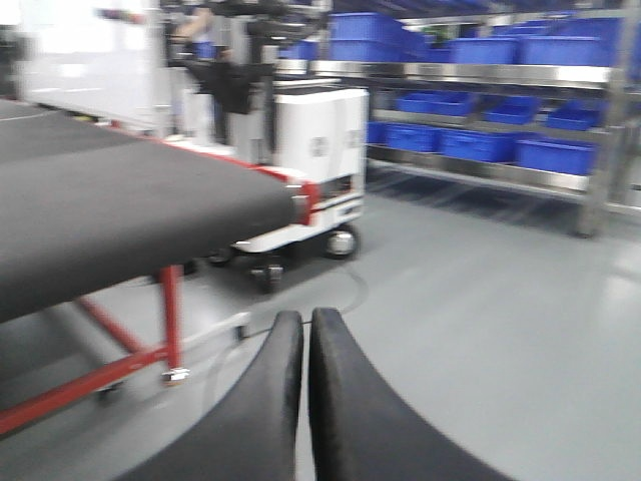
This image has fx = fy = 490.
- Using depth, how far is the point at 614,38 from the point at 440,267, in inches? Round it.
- approx 60 in
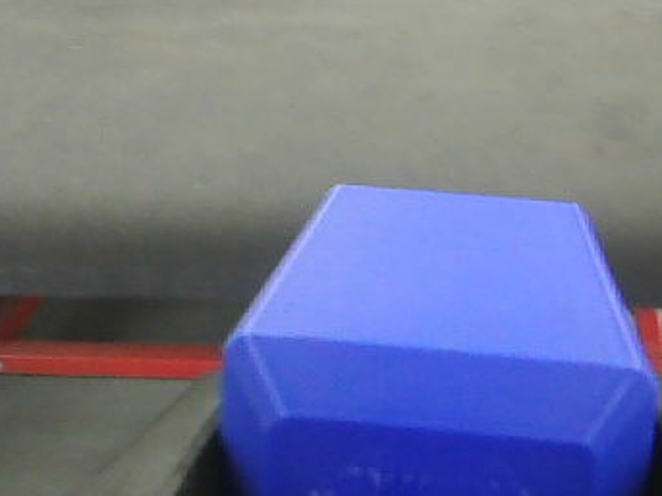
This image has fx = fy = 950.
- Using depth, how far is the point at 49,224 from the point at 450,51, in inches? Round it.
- approx 16 in
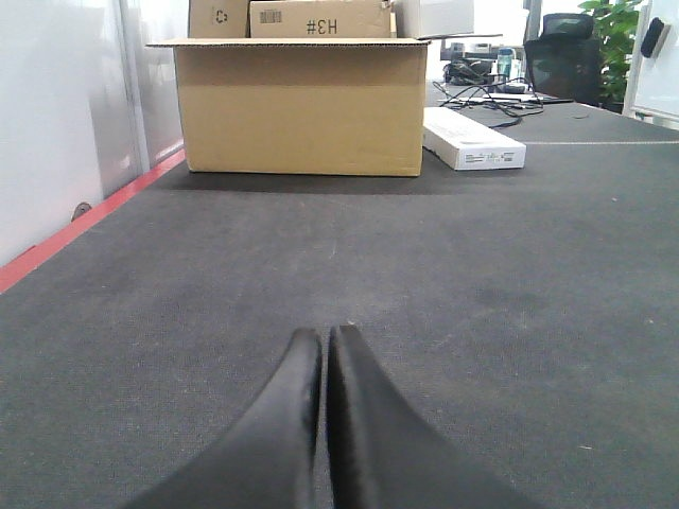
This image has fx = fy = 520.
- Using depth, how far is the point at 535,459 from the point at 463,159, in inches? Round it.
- approx 30 in
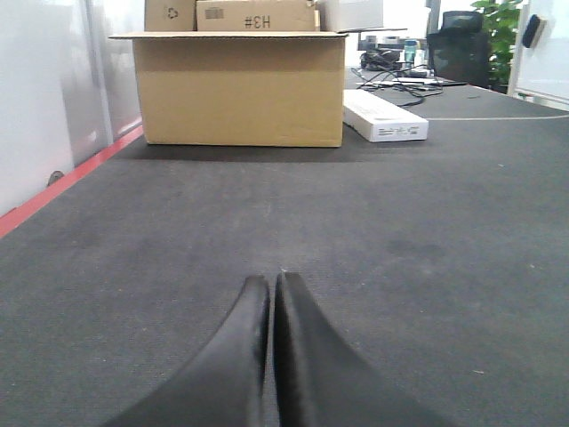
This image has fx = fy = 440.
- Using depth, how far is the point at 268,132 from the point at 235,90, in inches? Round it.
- approx 5 in
